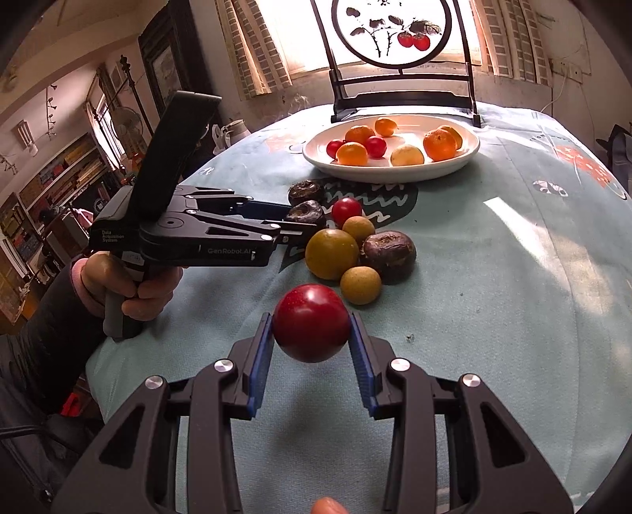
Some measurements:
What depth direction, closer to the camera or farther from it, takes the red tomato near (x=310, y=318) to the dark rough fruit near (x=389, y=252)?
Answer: farther
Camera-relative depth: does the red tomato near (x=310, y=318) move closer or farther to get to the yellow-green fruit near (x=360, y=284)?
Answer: farther
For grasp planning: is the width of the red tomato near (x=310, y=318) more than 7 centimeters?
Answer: no
